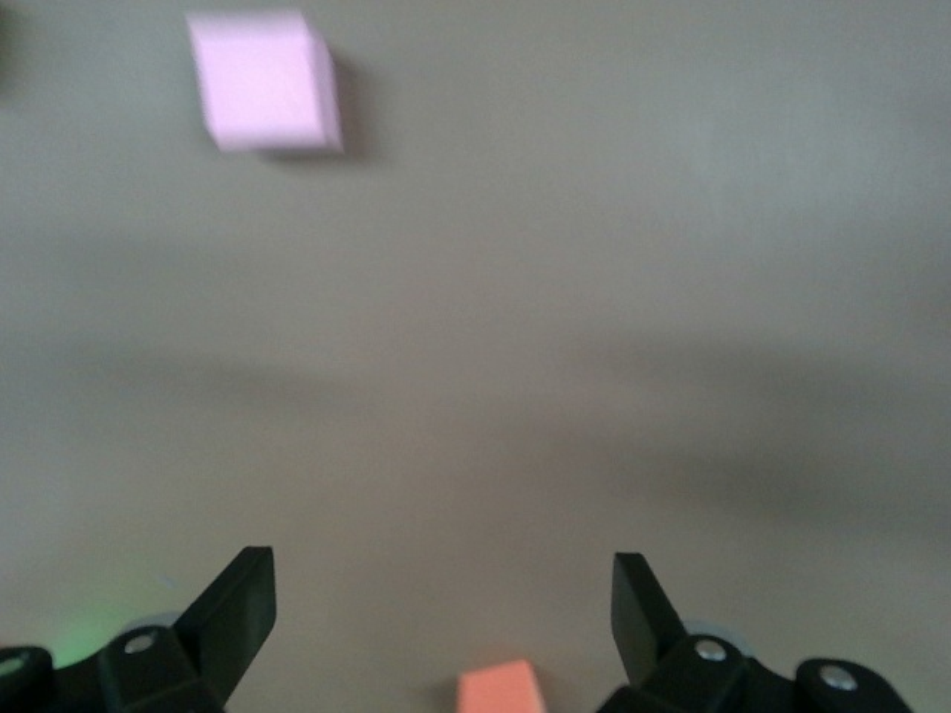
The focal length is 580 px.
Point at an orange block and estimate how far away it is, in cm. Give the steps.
Position in the image: (497, 687)
Endpoints: (458, 686), (540, 686)
Apparent size = 540 − 458 = 82 px
Actual size ≈ 7.0 cm
Distance = focal length × actual size / apparent size = 580 × 7.0 / 82 = 49.5 cm
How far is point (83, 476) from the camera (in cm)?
44.0
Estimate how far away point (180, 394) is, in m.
0.42
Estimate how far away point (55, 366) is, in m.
0.42
